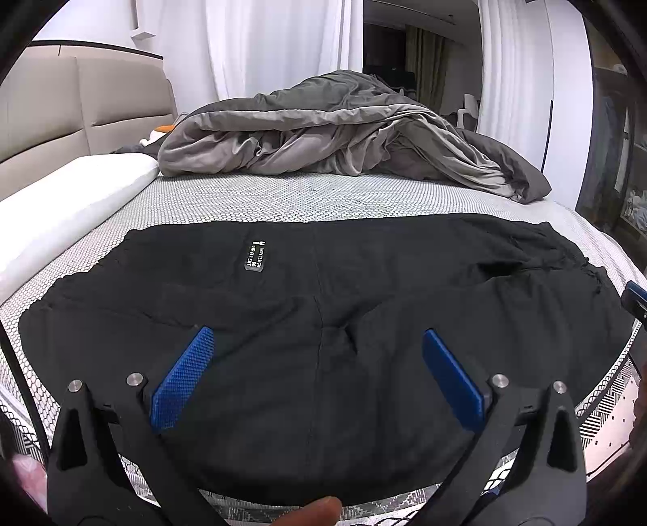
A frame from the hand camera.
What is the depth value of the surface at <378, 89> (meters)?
0.756 meters

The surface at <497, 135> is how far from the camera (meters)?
1.681 meters

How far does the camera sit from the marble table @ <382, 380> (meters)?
No marble table visible

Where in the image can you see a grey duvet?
<344, 134>

